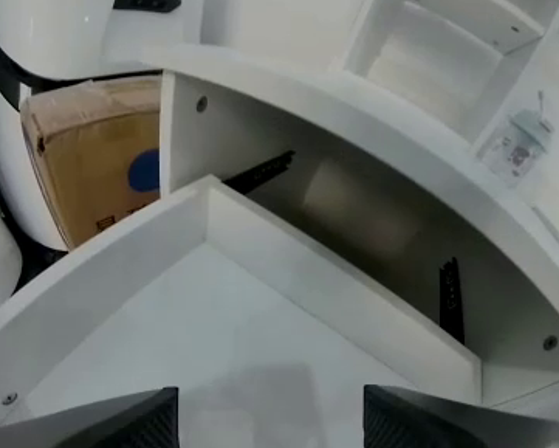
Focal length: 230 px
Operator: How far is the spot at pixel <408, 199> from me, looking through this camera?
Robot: 563 mm
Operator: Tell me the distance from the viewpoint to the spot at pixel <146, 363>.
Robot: 149 mm
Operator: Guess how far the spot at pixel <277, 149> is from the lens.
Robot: 383 mm
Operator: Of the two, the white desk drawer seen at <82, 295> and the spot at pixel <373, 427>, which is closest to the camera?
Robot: the spot at pixel <373, 427>
